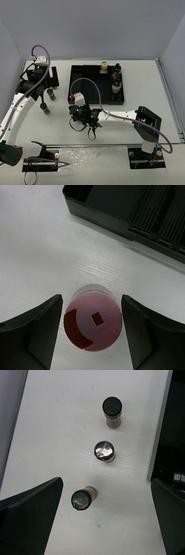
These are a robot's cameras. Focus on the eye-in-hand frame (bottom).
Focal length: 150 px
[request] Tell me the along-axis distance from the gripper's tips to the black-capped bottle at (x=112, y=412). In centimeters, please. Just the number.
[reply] 19.7
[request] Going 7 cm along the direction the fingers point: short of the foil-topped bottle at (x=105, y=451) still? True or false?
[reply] True.
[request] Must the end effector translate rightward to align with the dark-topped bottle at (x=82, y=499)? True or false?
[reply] False.
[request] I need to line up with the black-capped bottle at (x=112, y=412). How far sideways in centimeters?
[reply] right by 0.5
